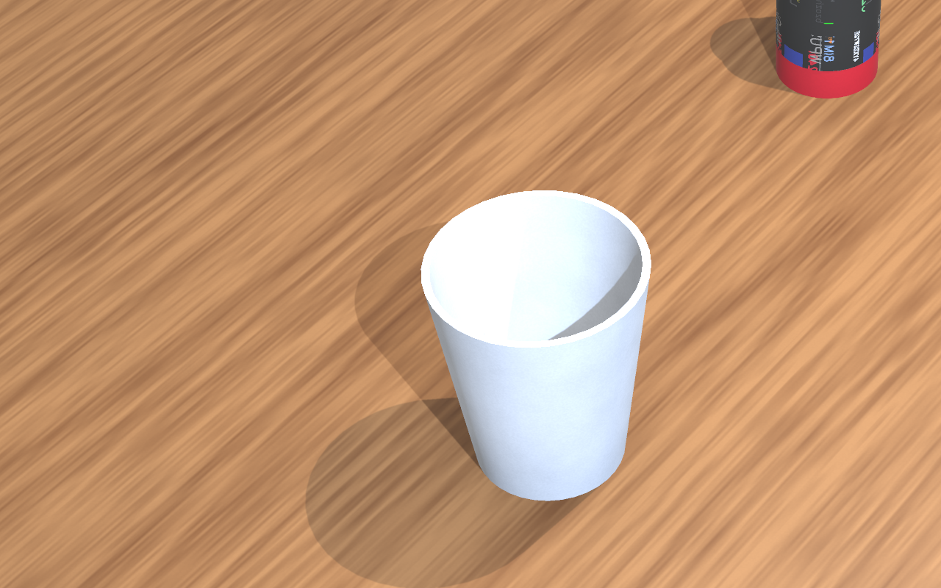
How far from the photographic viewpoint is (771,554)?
2.762 ft

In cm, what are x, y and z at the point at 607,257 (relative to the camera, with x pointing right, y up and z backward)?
(5.0, 1.3, -85.5)

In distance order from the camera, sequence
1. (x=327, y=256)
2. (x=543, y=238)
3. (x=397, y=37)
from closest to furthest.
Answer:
(x=543, y=238) → (x=327, y=256) → (x=397, y=37)

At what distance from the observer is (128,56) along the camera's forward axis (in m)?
1.086

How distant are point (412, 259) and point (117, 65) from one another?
0.656 ft

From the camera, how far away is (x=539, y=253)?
0.868 meters

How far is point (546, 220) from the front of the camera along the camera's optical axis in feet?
2.819

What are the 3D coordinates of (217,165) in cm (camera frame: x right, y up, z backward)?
(-11.0, 5.6, -102.4)

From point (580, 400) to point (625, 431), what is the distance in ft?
0.160

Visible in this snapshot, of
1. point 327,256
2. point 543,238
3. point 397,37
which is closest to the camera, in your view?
point 543,238

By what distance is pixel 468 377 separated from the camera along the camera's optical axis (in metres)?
0.827

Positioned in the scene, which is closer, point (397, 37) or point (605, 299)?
point (605, 299)

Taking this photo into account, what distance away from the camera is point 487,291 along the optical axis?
87.0cm

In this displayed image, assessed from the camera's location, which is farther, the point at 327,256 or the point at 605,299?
the point at 327,256

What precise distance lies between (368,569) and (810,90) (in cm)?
31.5

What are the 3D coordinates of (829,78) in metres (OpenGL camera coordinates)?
(0.155, 0.093, -1.016)

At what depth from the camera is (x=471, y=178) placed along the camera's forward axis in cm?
100.4

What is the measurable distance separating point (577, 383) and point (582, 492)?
67 mm

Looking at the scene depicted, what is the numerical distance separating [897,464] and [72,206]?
0.373 meters

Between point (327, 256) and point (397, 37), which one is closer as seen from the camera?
point (327, 256)

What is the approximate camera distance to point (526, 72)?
1054 mm

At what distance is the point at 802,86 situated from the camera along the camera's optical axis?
102.4 cm

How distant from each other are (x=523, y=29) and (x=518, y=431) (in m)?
0.295
